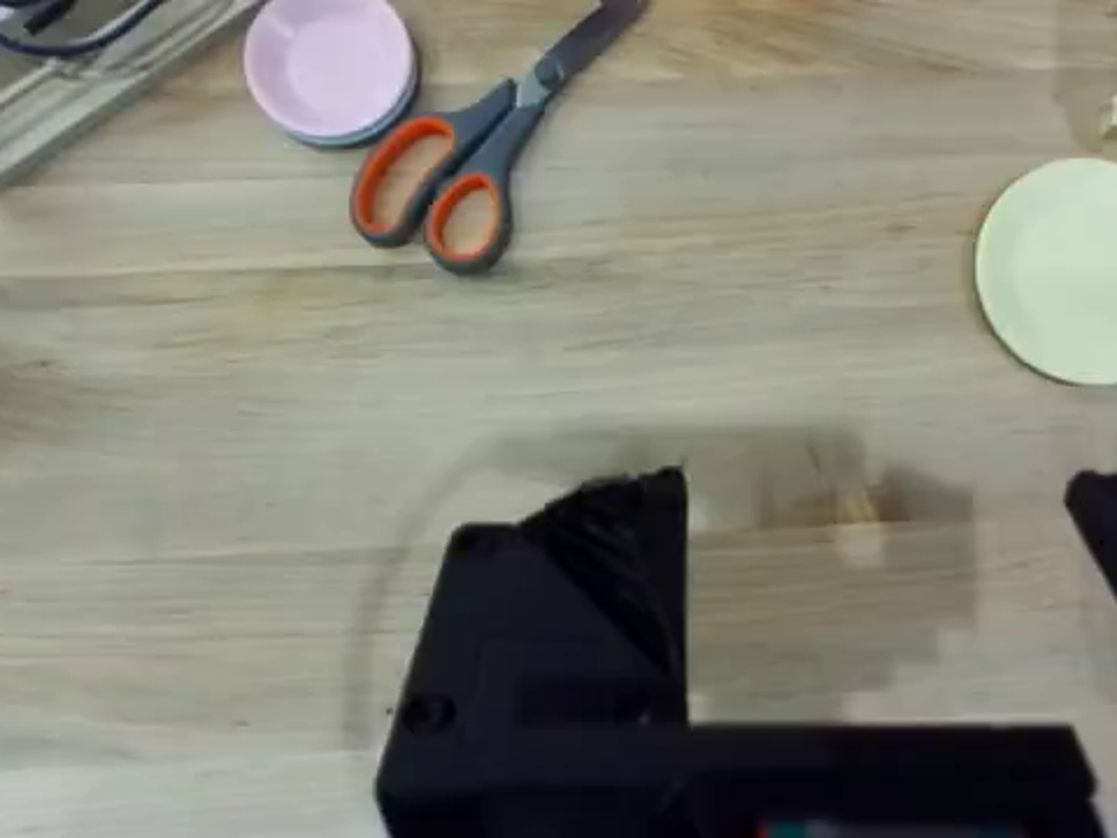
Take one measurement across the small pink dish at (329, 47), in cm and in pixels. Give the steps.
Real span ≈ 8.0 cm
Opposite edges: (245, 69), (413, 69)
Apparent span = 413 − 245 = 168 px
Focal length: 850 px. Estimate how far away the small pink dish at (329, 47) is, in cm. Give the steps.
Distance = focal length × real span / apparent span = 850 × 8.0 / 168 = 40.5 cm
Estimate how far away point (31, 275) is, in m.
0.411
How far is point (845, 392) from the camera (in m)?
0.417
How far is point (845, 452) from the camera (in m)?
0.413
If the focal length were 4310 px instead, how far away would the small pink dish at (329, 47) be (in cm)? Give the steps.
Distance = focal length × real span / apparent span = 4310 × 8.0 / 168 = 205.2 cm
